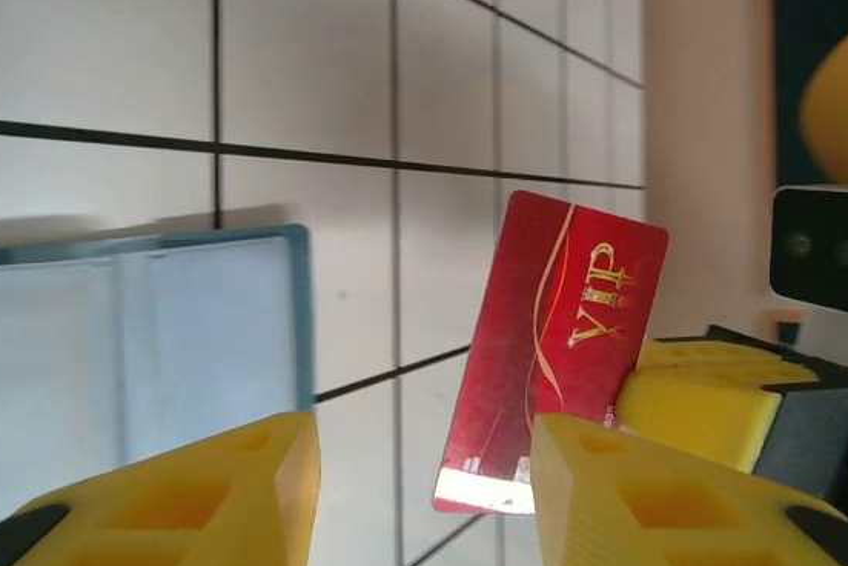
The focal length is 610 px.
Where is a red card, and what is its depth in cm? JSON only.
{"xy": [550, 354], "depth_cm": 16.0}
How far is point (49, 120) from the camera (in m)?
0.169
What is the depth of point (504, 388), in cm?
15.7
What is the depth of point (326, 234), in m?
0.255
